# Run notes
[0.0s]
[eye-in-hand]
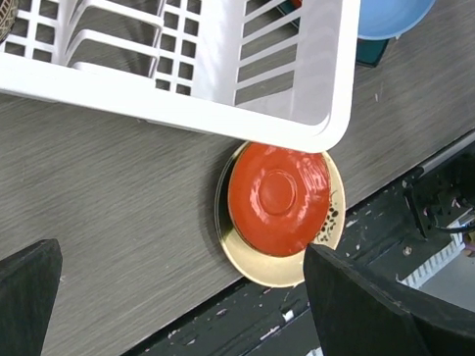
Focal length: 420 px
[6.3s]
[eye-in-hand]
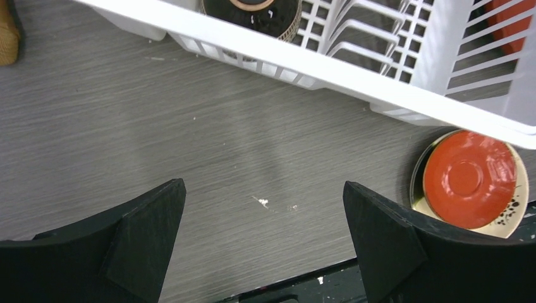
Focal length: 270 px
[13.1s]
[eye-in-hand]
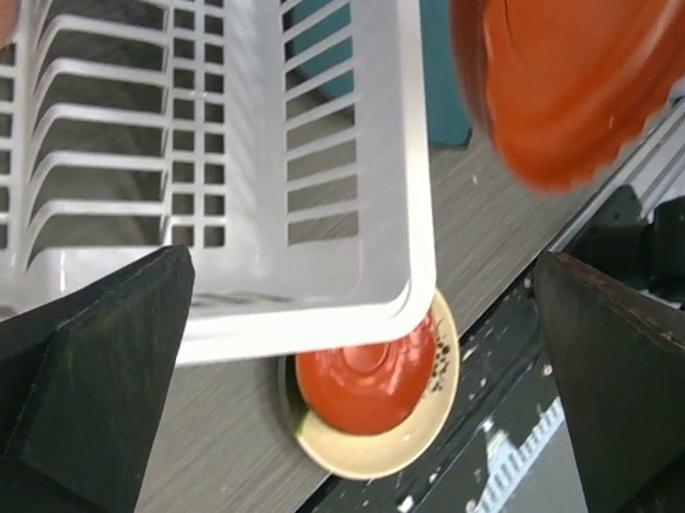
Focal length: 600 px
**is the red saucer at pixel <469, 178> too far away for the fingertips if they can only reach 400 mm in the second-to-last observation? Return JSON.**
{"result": false}

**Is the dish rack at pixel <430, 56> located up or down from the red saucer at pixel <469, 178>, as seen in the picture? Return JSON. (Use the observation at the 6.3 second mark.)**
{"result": "up"}

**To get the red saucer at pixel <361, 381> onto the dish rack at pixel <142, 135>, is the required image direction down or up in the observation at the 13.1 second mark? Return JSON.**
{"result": "up"}

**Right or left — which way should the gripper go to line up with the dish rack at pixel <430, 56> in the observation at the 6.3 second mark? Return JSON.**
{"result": "right"}

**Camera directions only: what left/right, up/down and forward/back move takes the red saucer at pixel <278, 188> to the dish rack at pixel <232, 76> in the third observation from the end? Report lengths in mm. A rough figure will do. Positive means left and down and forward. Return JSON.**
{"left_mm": 48, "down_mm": -99, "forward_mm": -34}

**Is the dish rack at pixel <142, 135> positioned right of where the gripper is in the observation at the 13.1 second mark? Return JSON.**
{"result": false}

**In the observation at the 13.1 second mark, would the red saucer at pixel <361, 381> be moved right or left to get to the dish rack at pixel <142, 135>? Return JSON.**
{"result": "left"}

